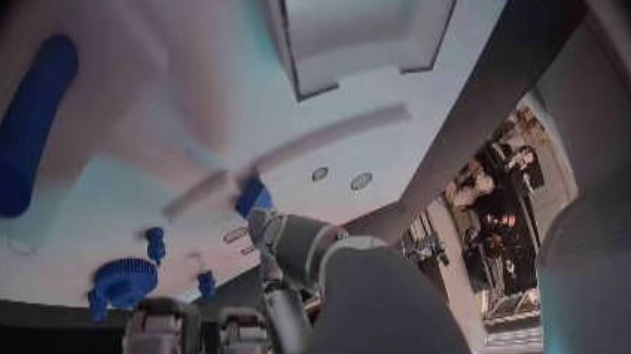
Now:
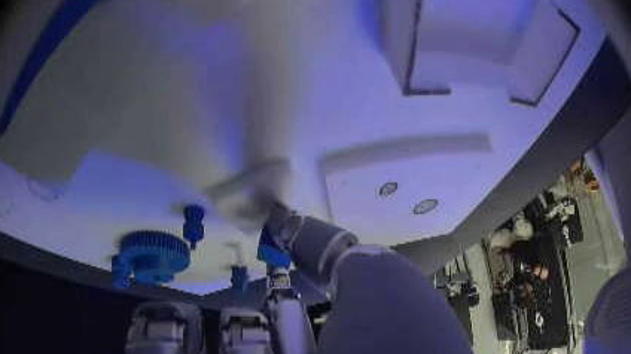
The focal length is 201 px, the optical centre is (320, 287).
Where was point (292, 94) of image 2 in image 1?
[218, 119]
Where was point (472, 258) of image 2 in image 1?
[437, 220]
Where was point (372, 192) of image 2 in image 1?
[306, 180]
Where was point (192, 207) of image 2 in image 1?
[153, 229]
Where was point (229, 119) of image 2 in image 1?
[172, 151]
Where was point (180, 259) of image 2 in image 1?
[149, 279]
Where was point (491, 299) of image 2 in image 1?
[462, 256]
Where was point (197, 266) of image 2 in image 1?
[164, 283]
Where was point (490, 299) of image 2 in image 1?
[460, 256]
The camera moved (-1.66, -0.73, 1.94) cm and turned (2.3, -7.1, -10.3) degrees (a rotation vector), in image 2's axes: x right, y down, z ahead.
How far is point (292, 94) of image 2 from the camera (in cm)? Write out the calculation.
In image 1: (218, 119)
Lens distortion: too large to triangulate
Depth ≈ 6.7 cm
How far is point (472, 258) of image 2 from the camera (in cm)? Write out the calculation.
In image 1: (437, 220)
Lens distortion: too large to triangulate
Depth ≈ 202.6 cm
